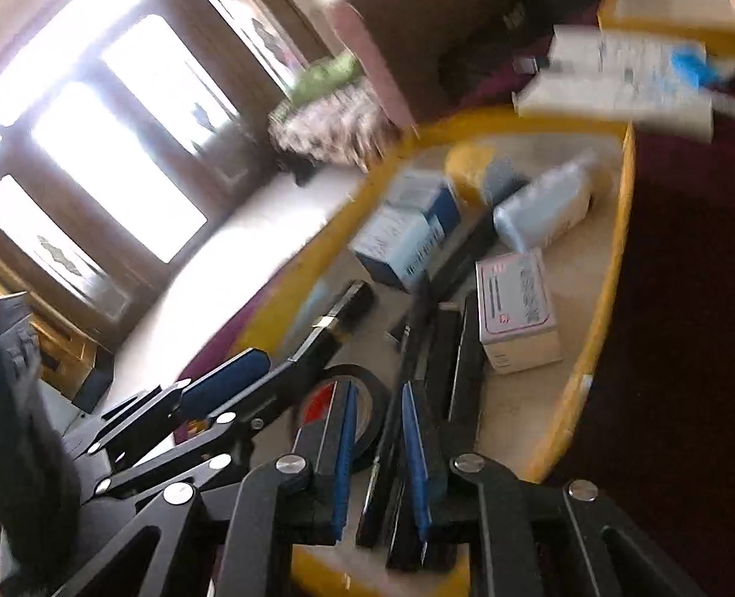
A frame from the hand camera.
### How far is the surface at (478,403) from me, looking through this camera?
15.7 centimeters

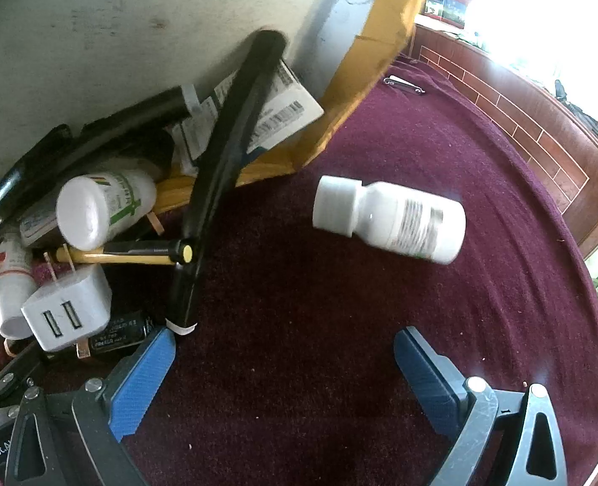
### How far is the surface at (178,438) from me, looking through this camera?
7.8 centimeters

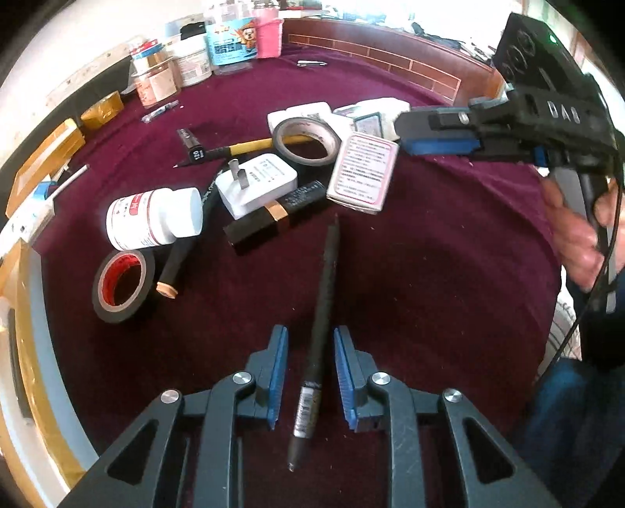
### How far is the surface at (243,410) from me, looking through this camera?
6.6 centimeters

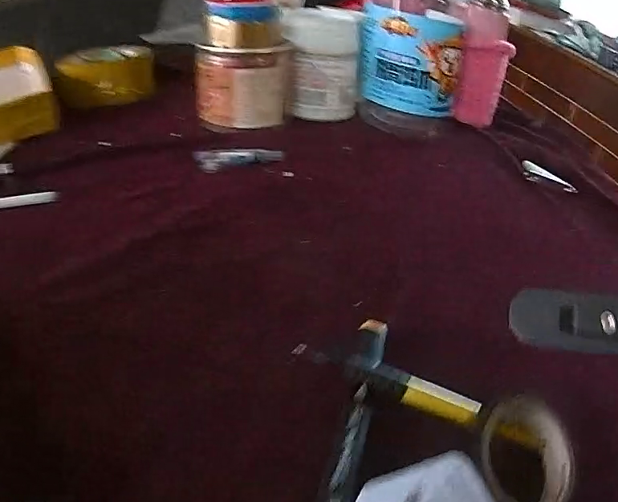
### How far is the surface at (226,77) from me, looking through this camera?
40.5 centimeters

